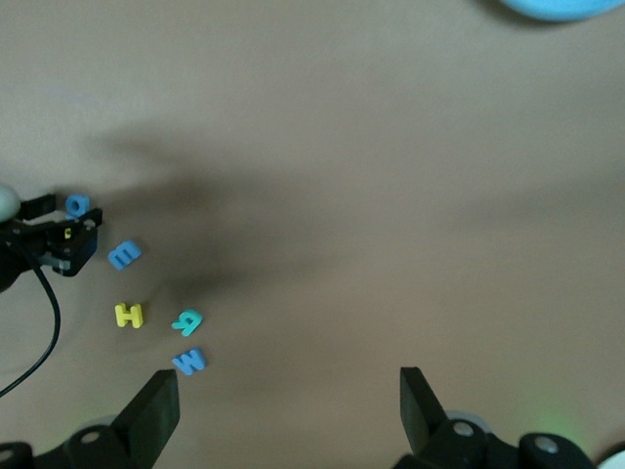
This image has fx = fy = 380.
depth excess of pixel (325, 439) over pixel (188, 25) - 16.8 cm.
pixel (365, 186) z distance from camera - 40.8 cm.
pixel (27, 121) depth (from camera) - 41.1 cm.
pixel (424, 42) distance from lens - 35.7 cm.
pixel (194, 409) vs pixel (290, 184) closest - Pixel (290, 184).
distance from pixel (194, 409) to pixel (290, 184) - 35.7 cm.
